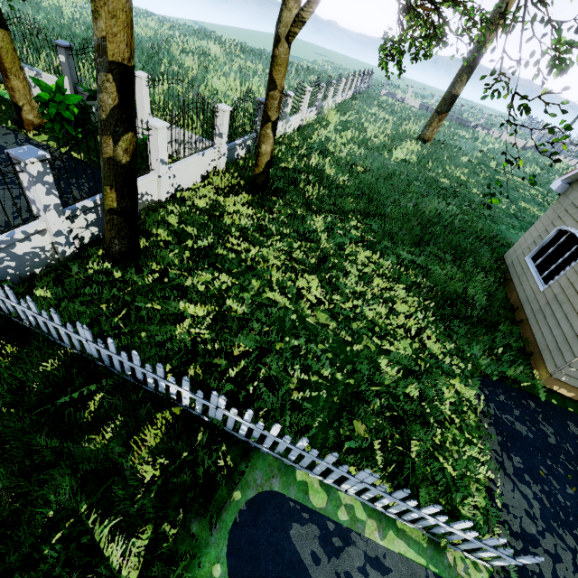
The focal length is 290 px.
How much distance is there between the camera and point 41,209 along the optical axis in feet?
18.5

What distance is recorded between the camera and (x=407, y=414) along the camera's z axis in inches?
233

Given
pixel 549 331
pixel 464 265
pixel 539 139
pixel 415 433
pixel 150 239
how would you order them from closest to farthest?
pixel 415 433 → pixel 150 239 → pixel 549 331 → pixel 464 265 → pixel 539 139

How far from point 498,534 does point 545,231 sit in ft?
31.0

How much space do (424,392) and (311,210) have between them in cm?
709

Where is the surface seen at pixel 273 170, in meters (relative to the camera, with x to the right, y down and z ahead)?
(-0.69, -5.20, 12.66)

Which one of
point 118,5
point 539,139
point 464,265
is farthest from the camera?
point 539,139

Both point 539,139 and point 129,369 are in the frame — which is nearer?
point 129,369

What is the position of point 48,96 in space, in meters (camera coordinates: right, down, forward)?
(-7.09, -5.68, 8.51)

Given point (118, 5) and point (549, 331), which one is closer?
point (118, 5)

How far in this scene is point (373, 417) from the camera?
17.5 ft

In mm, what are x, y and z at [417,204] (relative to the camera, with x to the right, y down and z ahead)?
(5977, -3922, 13422)

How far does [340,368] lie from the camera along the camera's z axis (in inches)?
253

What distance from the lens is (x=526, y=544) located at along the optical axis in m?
4.80

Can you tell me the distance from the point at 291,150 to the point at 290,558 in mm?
15348

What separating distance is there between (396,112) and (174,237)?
31.8 meters

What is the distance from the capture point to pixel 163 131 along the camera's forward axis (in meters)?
7.64

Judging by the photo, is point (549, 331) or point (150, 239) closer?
point (150, 239)

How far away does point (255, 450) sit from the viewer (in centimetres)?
491

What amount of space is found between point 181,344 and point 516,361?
892 cm

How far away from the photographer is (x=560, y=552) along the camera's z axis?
484 cm

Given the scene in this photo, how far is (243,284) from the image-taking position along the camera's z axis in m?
7.21

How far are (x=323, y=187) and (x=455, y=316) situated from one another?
7.84 metres
